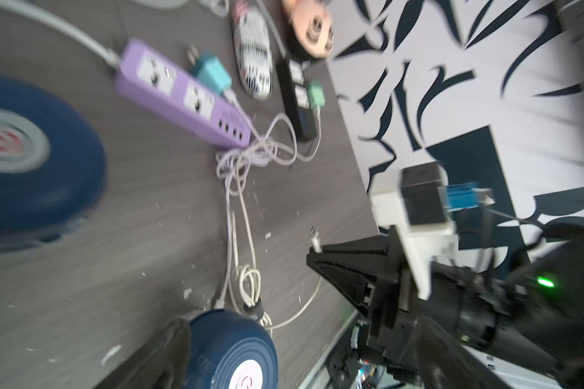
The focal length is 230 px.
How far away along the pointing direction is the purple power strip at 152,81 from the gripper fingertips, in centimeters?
The gripper's remaining advance to be level with the purple power strip at 152,81 is 21.7 cm.

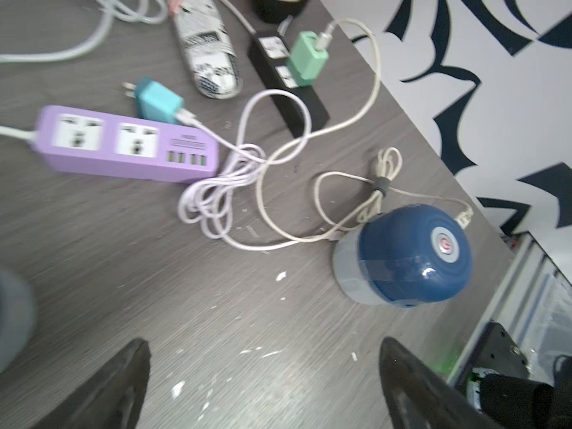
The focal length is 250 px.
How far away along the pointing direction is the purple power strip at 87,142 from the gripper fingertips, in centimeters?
The gripper's remaining advance to be level with the purple power strip at 87,142 is 16.6 cm.

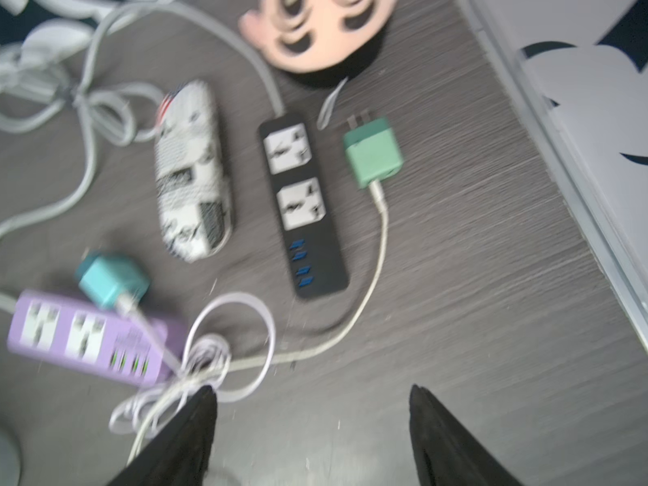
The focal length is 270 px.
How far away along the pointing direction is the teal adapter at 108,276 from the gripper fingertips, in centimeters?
The gripper's remaining advance to be level with the teal adapter at 108,276 is 14.1 cm.

